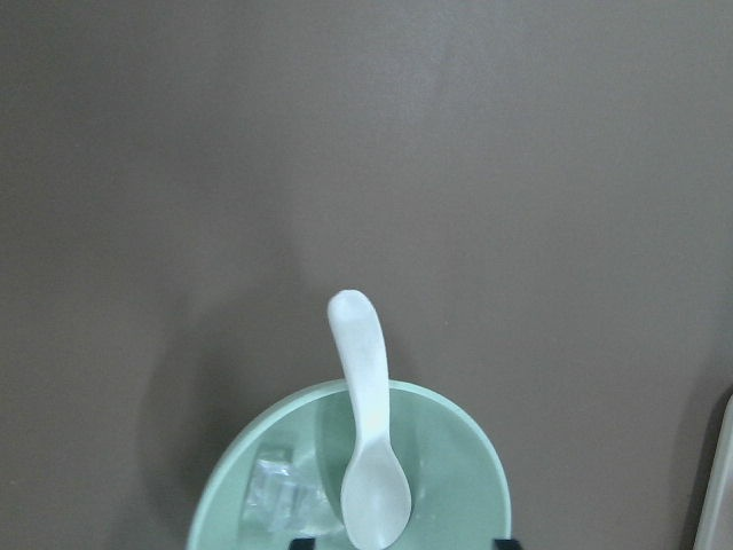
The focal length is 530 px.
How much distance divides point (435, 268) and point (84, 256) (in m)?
0.161

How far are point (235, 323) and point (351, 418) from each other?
0.068 metres

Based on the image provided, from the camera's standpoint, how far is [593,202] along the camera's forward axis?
1.005ft

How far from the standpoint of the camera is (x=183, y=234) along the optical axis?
0.759 feet

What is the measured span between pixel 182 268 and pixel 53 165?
0.212 ft

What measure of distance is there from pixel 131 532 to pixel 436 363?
159 millimetres

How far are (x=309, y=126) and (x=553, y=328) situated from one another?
0.172 meters

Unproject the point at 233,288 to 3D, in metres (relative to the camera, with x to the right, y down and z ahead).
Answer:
(-0.060, 0.004, 0.239)

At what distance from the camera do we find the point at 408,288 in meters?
0.268

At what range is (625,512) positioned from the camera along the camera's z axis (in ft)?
1.056

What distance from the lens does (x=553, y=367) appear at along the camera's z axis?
0.300 metres

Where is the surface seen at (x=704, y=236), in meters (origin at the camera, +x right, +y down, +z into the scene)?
(0.214, -0.026, 0.337)

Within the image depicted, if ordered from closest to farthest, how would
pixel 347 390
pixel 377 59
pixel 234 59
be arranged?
pixel 347 390, pixel 234 59, pixel 377 59

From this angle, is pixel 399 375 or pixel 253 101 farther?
pixel 399 375

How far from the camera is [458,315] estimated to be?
278mm

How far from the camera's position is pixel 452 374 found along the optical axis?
0.278m

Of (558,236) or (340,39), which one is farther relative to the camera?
(558,236)

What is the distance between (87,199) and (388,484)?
181 millimetres

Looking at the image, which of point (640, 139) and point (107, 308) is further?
point (640, 139)

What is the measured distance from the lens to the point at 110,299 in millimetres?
222

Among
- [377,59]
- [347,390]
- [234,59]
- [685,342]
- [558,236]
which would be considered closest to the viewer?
[347,390]

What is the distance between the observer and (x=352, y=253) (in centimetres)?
25.7

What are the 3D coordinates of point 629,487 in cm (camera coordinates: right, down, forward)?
(15.9, 12.7, 32.2)
